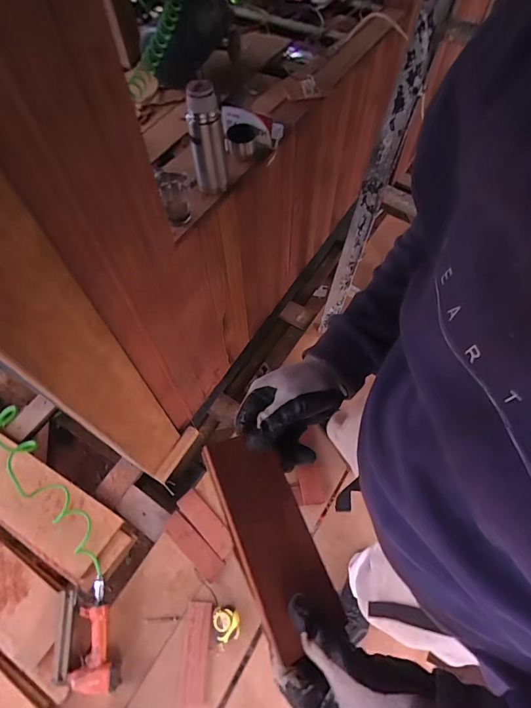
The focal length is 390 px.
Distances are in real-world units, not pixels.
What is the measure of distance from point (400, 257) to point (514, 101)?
8.83 inches

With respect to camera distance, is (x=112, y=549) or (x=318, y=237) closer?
(x=112, y=549)

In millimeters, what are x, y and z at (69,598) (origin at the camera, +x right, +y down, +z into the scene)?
(-532, 666, 1051)

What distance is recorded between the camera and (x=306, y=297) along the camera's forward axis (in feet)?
5.71

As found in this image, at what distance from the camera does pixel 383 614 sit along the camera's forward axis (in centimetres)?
59.4

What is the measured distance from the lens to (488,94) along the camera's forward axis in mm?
203

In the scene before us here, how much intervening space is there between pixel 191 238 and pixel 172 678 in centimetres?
109.9

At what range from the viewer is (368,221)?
39.90 inches

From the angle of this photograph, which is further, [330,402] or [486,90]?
[330,402]

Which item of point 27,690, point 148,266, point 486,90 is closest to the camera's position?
point 486,90

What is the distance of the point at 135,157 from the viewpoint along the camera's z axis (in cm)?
57.6

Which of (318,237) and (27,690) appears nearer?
(27,690)

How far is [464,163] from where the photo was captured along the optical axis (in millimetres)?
226

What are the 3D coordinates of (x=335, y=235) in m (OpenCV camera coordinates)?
(0.297, -0.499, 1.629)

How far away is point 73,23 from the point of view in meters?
0.41

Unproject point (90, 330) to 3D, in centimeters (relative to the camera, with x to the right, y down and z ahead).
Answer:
(-27.9, -3.8, 61.6)

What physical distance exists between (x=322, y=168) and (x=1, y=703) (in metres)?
1.70

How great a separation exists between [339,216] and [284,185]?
55.9 cm

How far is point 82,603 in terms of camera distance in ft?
3.44

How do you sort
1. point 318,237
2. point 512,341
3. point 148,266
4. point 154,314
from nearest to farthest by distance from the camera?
1. point 512,341
2. point 148,266
3. point 154,314
4. point 318,237

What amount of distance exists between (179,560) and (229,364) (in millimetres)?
598

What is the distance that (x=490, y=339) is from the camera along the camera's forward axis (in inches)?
7.80

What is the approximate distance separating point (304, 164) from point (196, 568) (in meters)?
1.21
